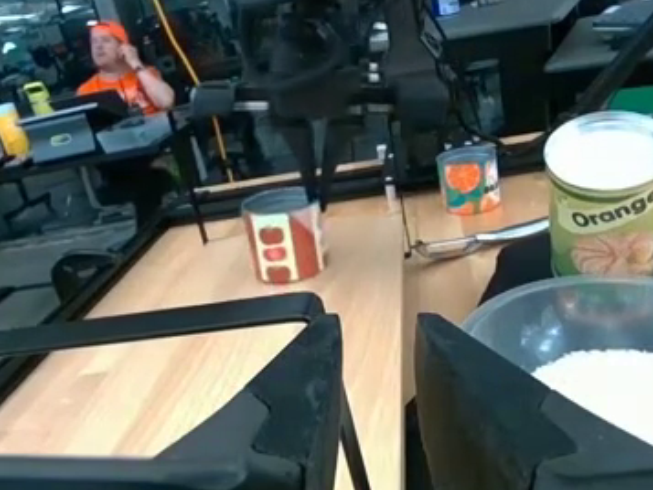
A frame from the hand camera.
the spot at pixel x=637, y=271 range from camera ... 35.2 centimetres
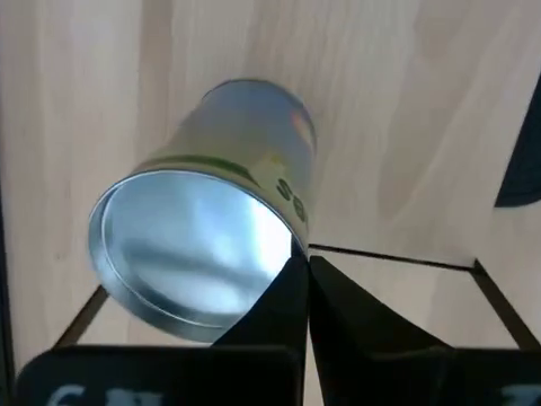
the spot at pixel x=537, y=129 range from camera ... 22.9 centimetres
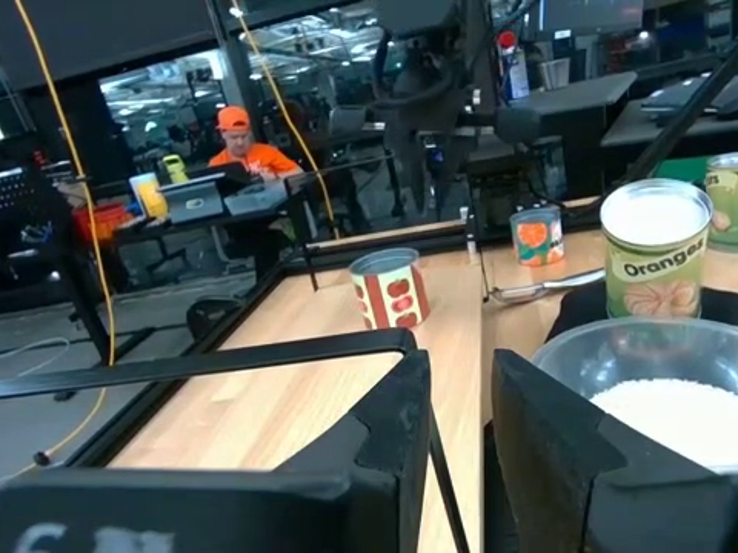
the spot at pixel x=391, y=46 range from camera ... 37.2 centimetres
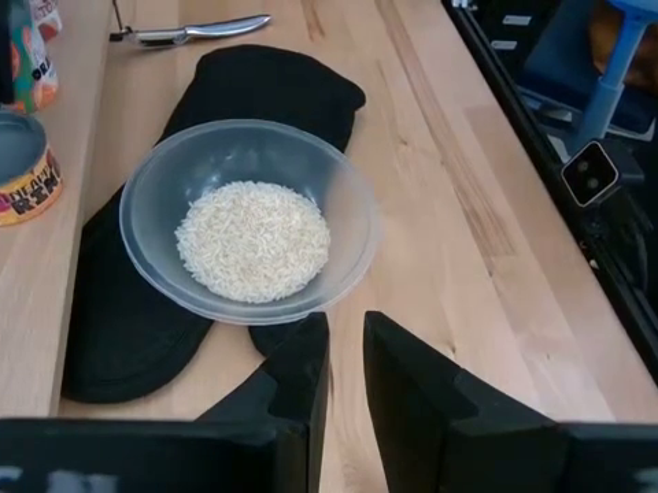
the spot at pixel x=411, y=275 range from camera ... 33.9 centimetres
